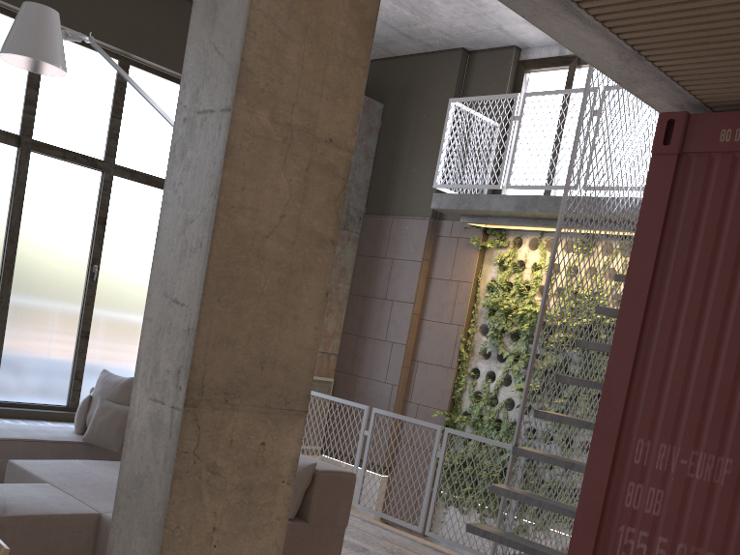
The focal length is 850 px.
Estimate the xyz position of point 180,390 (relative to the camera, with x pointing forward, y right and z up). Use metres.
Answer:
(2.75, -0.62, -0.36)

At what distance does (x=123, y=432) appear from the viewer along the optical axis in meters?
6.33

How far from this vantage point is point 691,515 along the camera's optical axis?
4.43 meters

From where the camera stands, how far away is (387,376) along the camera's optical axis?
406 inches

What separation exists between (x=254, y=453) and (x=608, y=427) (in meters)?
2.65

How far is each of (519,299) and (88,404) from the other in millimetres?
4803

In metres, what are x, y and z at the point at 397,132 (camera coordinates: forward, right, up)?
(10.96, 0.34, 1.76)

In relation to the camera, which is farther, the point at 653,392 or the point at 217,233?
the point at 653,392

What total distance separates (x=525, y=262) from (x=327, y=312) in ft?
8.85

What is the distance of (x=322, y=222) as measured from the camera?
3066 mm

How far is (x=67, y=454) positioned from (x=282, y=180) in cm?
429

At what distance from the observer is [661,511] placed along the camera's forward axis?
4.55 metres

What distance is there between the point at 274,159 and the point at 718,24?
220 cm

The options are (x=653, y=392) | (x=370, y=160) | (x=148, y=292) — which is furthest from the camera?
(x=370, y=160)

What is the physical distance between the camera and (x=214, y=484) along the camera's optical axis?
2818 millimetres

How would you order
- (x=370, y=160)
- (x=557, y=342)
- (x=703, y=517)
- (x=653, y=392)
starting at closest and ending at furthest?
(x=703, y=517)
(x=653, y=392)
(x=557, y=342)
(x=370, y=160)

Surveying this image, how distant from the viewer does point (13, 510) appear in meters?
4.23

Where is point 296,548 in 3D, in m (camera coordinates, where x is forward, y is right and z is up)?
(4.92, -0.45, -1.62)

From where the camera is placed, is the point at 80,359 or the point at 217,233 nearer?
the point at 217,233

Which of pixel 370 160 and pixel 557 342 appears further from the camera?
pixel 370 160

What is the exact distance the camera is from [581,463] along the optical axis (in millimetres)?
5851

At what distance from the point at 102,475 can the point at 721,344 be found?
12.5 feet

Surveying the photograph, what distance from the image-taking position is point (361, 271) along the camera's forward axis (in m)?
11.0
